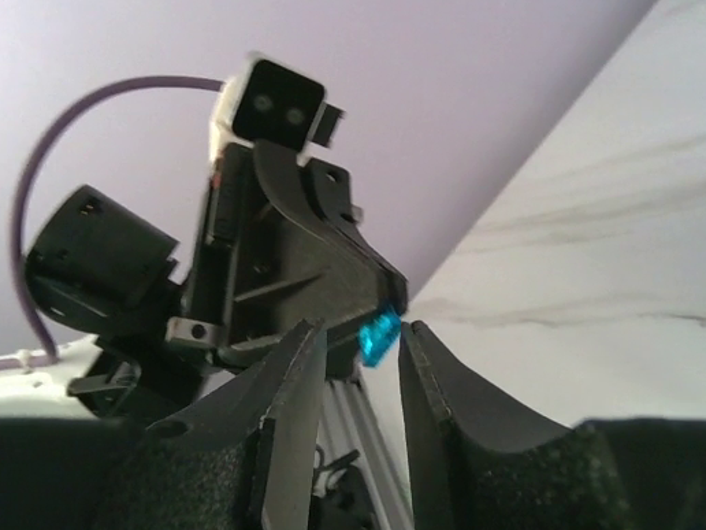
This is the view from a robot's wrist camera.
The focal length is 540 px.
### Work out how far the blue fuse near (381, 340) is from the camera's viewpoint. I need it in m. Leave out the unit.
0.157

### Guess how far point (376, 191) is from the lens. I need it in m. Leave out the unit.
0.728

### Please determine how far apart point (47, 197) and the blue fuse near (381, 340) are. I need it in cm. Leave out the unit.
63.4

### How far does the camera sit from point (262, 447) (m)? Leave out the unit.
0.067

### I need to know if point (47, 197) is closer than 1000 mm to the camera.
Yes

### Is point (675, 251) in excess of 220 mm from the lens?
Yes

